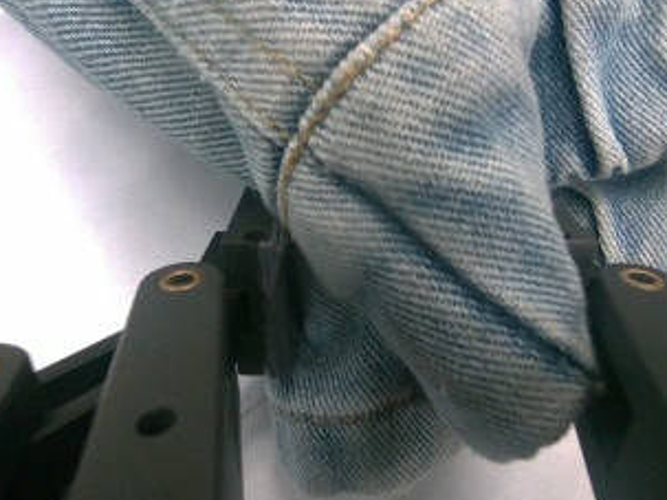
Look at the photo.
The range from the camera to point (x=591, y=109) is 0.079 m.
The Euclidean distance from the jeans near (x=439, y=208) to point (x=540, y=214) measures 0.015 m.
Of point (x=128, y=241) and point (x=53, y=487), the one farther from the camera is point (x=128, y=241).
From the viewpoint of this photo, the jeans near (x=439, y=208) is 0.064 m away.
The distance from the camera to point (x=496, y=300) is 0.065 m.
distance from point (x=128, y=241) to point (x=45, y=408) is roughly 0.054 m
